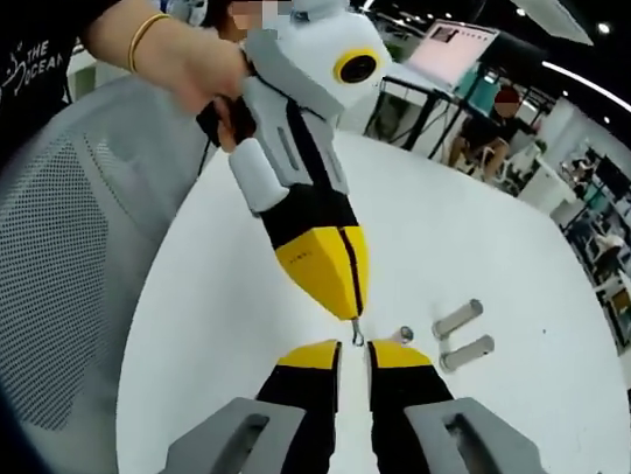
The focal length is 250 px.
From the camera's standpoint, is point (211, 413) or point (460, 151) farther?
point (460, 151)

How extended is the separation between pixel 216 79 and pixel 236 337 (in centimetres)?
19.6

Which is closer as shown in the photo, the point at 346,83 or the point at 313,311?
the point at 346,83

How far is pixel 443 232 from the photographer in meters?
0.369

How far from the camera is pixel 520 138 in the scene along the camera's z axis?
1.628 metres

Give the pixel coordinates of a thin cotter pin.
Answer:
[356, 329]

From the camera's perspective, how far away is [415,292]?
0.274m

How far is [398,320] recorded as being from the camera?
0.799ft

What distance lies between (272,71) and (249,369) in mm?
209

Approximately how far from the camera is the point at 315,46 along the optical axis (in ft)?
0.306

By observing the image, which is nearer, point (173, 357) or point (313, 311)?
point (173, 357)

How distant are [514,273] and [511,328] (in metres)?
0.143

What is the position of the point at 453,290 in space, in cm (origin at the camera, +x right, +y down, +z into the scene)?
(18.4, 7.4, 29.0)

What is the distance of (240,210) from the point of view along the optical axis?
0.291 metres

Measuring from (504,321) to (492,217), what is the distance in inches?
11.61

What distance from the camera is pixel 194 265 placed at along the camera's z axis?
0.227 metres

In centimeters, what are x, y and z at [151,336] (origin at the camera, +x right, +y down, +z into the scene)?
(-14.7, 8.7, 16.9)

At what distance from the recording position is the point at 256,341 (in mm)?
197
